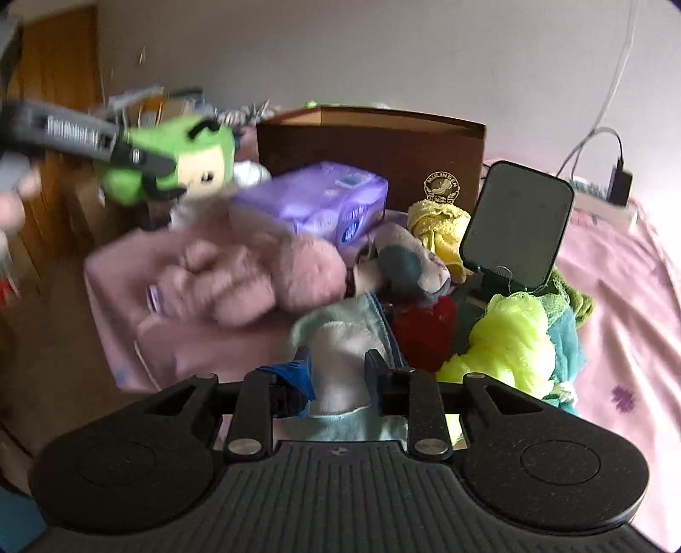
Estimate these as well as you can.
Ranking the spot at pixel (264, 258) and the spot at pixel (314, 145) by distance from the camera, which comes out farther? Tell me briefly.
My answer is the spot at pixel (314, 145).

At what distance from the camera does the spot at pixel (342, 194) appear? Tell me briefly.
Maybe 30.5 cm.

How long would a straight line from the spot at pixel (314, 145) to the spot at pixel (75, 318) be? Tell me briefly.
About 142.2 cm apart.

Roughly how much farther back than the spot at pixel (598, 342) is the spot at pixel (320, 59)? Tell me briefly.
by 56.3 cm

